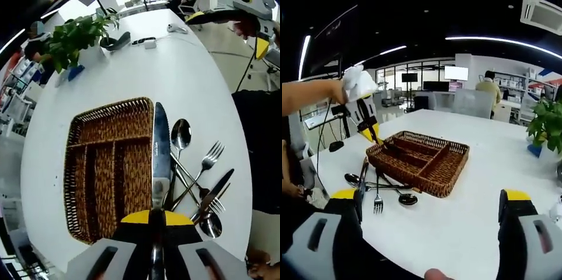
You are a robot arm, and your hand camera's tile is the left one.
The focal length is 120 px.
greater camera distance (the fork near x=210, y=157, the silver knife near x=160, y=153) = fork
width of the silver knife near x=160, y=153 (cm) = 1.6
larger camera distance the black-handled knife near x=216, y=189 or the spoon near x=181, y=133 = spoon
